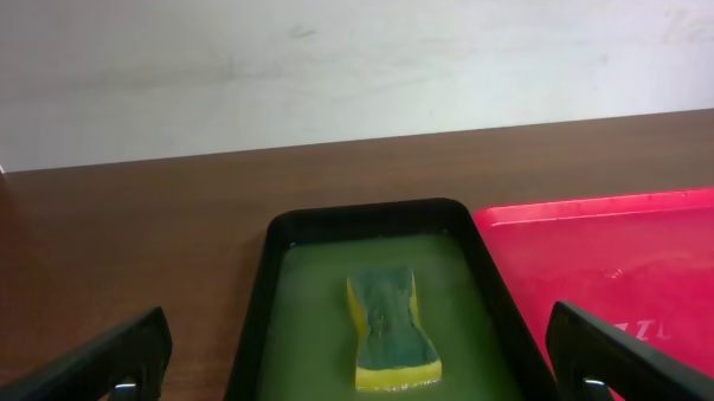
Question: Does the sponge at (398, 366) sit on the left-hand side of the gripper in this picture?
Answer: No

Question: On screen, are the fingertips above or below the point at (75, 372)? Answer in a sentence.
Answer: In the picture, the fingertips are above the point at (75, 372).

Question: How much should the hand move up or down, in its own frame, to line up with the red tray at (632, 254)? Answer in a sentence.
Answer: Move 13.1 centimetres down.

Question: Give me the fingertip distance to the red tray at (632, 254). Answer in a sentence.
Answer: The gap is 34.7 centimetres.

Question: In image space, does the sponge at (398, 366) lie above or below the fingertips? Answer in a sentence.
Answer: The sponge at (398, 366) appears below the fingertips in the frame.

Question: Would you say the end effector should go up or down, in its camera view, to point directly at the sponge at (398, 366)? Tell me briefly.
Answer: Down, toward the sponge at (398, 366).

